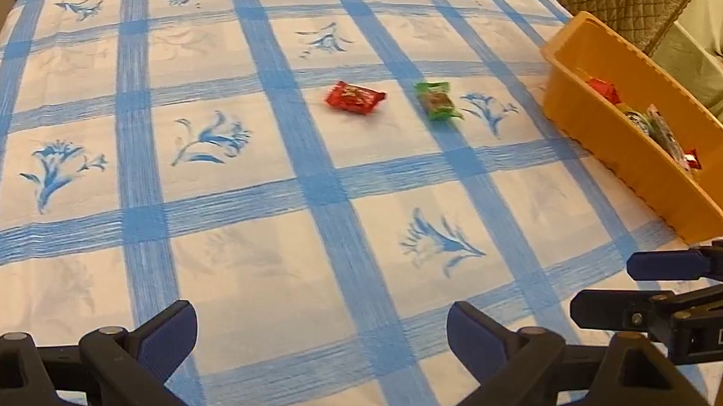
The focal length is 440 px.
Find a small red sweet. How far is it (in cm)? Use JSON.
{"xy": [352, 98], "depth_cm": 33.1}
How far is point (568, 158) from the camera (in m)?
0.359
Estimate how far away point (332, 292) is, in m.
0.250
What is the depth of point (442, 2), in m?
0.493
